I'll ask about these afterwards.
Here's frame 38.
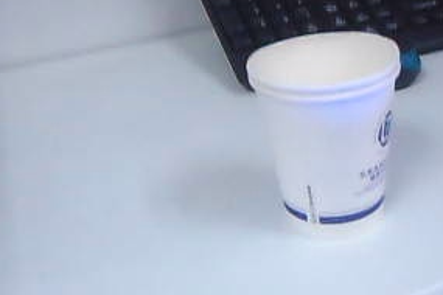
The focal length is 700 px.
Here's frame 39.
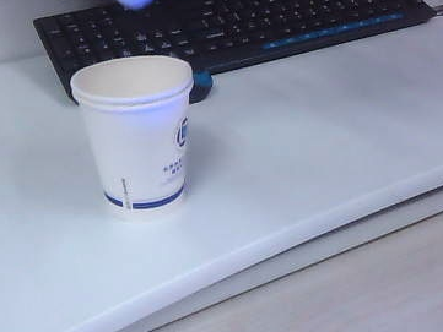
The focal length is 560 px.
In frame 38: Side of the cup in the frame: right.
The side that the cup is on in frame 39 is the left.
